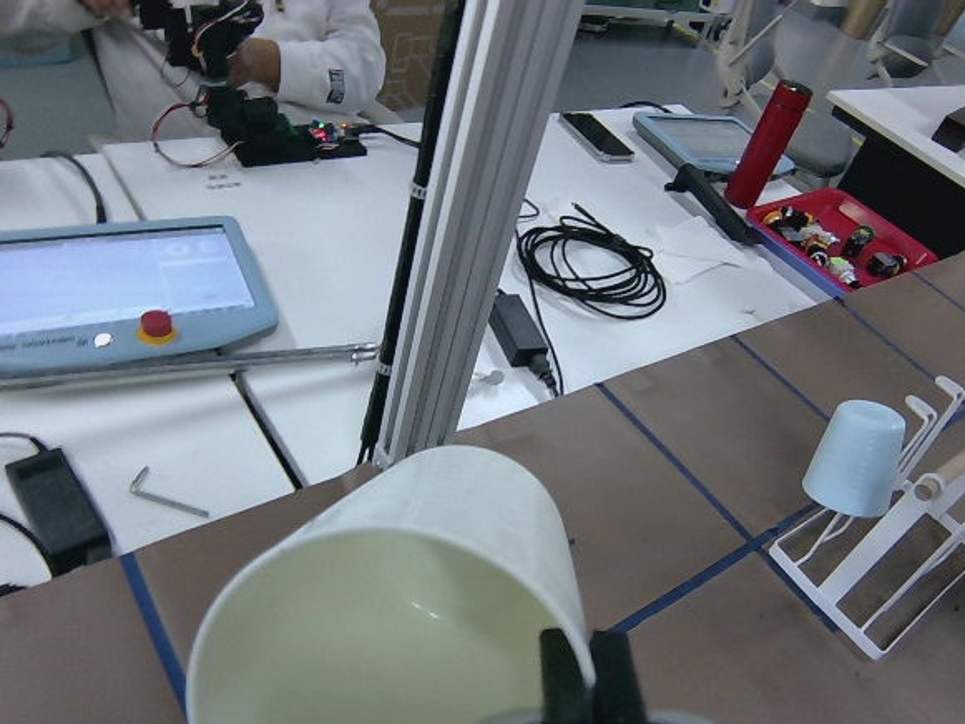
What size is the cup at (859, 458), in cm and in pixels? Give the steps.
Actual span ≈ 10.2 cm
Edge pixels: (838, 512), (881, 404)
Span in the image = √((881 - 838)² + (512 - 404)²) = 116 px
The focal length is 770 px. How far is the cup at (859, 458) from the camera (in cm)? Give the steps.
Depth = focal length · actual span / span in the image = 770 · 10.2 / 116 = 67.7 cm
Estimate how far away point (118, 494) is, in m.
0.68
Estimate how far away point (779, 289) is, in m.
1.26
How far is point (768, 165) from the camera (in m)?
1.39
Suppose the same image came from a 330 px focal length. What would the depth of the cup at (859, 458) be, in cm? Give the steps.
Depth = focal length · actual span / span in the image = 330 · 10.2 / 116 = 29.0 cm
